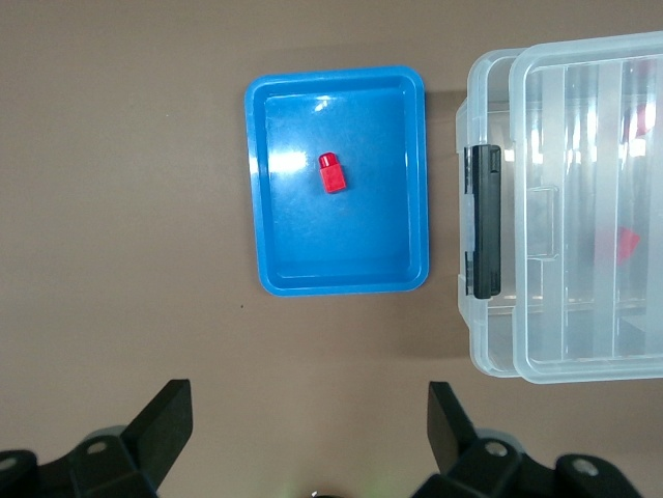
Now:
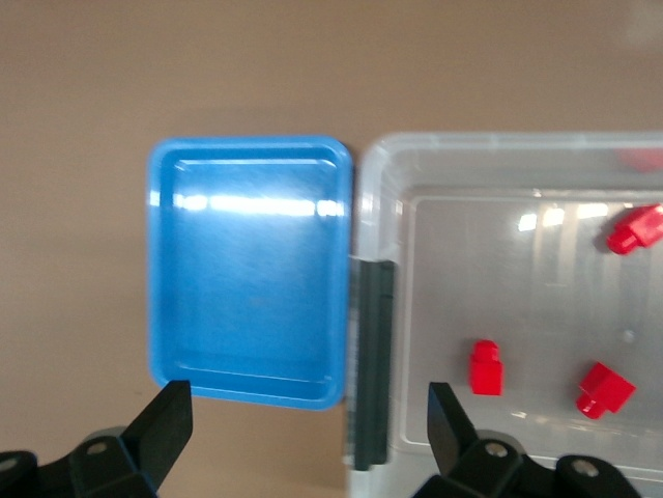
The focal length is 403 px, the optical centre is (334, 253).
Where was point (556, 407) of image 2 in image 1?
[582, 264]
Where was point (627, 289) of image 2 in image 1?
[628, 171]
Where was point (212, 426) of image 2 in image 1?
[313, 323]
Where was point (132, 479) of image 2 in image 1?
on the gripper
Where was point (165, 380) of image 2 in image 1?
[275, 287]
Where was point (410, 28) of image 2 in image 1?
out of view
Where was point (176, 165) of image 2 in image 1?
[265, 101]
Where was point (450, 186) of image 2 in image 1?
[498, 102]
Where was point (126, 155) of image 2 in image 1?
[215, 95]
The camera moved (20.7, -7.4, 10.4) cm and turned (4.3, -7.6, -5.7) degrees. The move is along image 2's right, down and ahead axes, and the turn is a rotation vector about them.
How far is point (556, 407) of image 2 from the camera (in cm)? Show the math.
Same point in image 1: (582, 264)
Lens distortion: small
Without the rotation = (582, 264) rotated by (-4.3, 7.6, 5.7) degrees = (661, 327)
Disparity in x = 661 - 556 = 105 px
Pixels from centre = 661 - 334 = 327 px
Depth = (focal length * move right - pixels from centre * move ahead) / disparity = (403 * 20.7 - 327 * 10.4) / 105 = (8342.1 - 3400.8) / 105 = 4941.3 / 105 = 47.1 cm
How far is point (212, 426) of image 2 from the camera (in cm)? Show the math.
Same point in image 1: (313, 323)
Lens distortion: small
Without the rotation = (313, 323) rotated by (-4.3, 7.6, 5.7) degrees = (358, 355)
Disparity in x = 358 - 212 = 146 px
Pixels from centre = 358 - 334 = 24 px
Depth = (focal length * move right - pixels from centre * move ahead) / disparity = (403 * 20.7 - 24 * 10.4) / 146 = (8342.1 - 249.6) / 146 = 8092.5 / 146 = 55.4 cm
